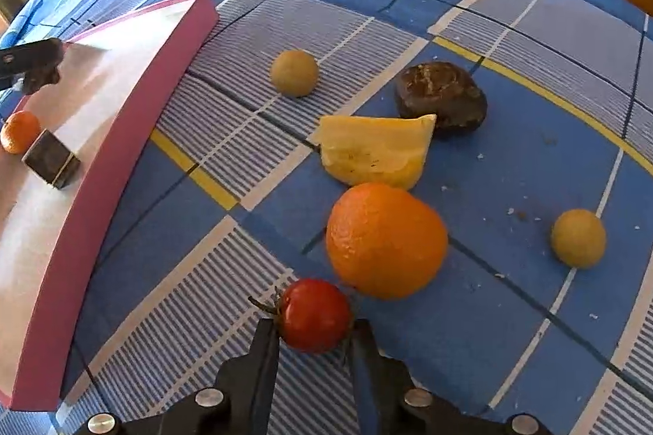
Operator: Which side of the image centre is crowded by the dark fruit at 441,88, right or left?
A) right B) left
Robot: A
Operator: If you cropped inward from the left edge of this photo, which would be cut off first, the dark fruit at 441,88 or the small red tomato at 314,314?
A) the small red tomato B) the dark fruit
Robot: A
